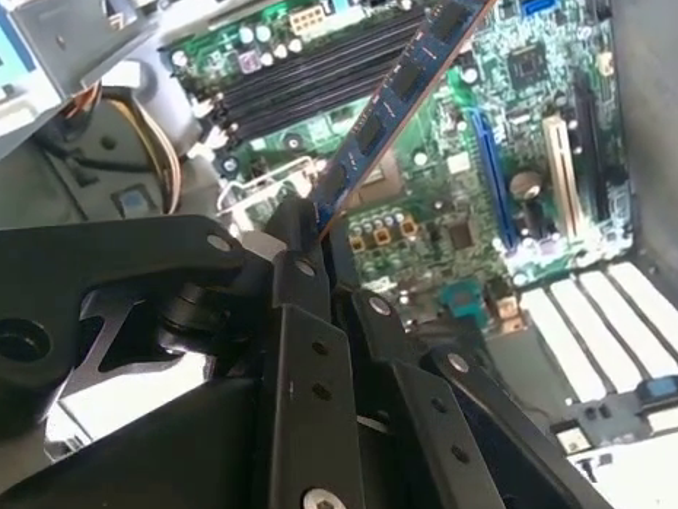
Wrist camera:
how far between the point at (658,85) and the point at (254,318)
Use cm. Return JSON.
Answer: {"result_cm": 29.7}
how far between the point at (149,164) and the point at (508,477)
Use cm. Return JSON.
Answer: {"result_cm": 32.6}
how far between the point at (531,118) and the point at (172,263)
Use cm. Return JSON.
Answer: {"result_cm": 31.7}
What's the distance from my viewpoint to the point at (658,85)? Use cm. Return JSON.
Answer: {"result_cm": 32.0}
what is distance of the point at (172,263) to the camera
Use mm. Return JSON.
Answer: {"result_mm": 98}
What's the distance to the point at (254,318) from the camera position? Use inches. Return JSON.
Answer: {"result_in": 4.5}
